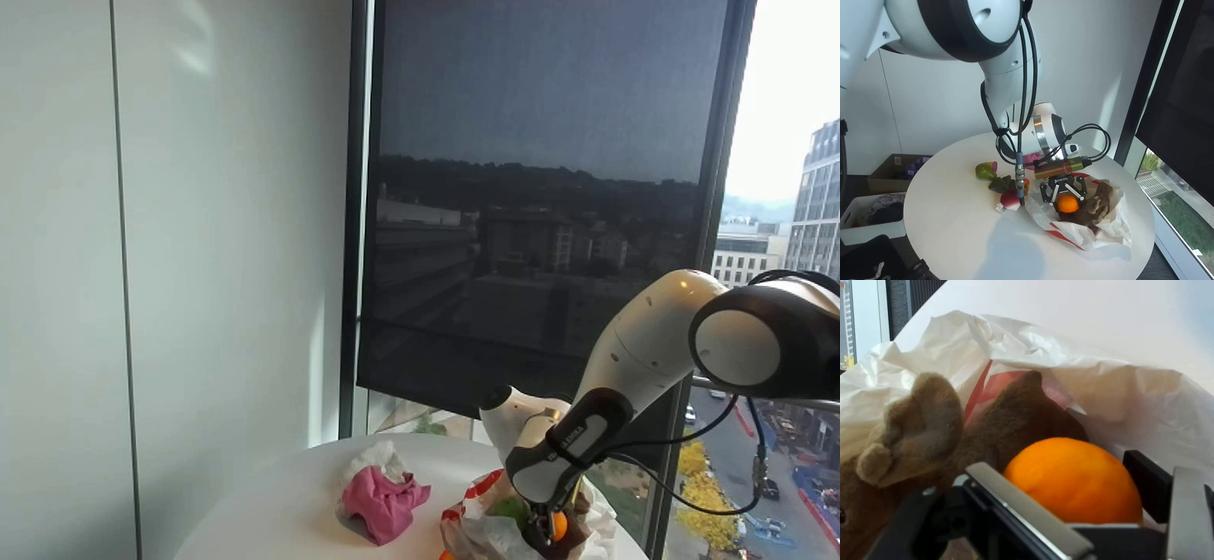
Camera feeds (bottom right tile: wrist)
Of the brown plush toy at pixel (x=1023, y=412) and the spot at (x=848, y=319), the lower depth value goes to the brown plush toy at pixel (x=1023, y=412).
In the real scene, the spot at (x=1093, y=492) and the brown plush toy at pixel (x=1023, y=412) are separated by 66 mm, point to point.
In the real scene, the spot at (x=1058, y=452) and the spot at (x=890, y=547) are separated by 84 mm, point to point.
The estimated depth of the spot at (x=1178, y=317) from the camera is 230 mm.
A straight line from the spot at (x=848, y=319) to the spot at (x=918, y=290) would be 404 mm long.
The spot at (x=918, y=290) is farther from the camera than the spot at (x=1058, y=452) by 1059 mm.
